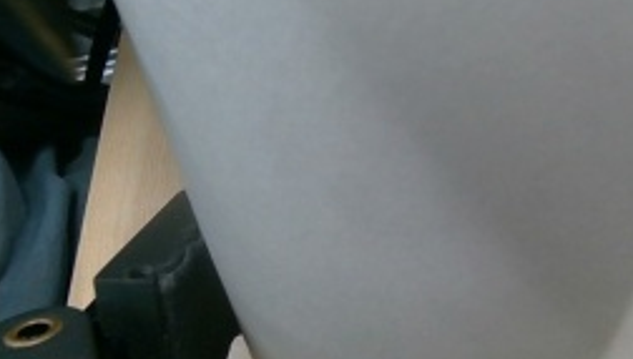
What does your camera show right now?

A large, smooth, pale grey surface fills most of my view, with a light wood-coloured strip, dark objects and some blue-grey fabric on the left.

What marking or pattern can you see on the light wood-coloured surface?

A faint wood grain.

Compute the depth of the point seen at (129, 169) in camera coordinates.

0.265 meters

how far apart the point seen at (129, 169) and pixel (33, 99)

0.087 meters

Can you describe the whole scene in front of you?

A plain pale grey surface very close to my camera covers most of the view. To its left there is a light wood-coloured surface, with a black blocky object and a dark part with a brass-coloured ring near the bottom. Blue-grey fabric and dark, unclear items are at the far left.

